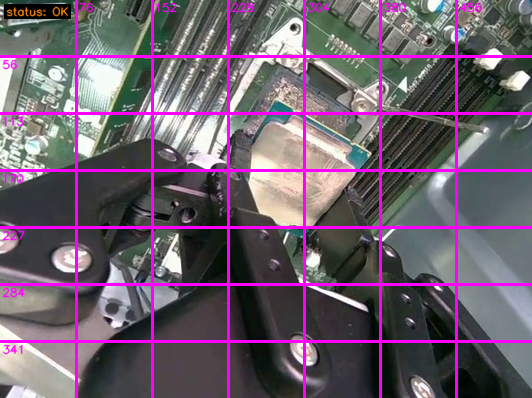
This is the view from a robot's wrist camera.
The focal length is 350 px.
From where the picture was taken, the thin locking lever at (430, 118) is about 19.2 centimetres away.
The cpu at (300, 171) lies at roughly 14.3 centimetres from the camera.
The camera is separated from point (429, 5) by 16.2 centimetres.
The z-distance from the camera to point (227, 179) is 10.9 centimetres.
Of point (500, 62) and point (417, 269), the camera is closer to point (500, 62).
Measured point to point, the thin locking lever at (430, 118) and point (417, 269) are 8.4 centimetres apart.
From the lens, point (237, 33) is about 17.3 centimetres away.
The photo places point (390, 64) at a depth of 18.2 centimetres.
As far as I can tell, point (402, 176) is 21.6 centimetres from the camera.
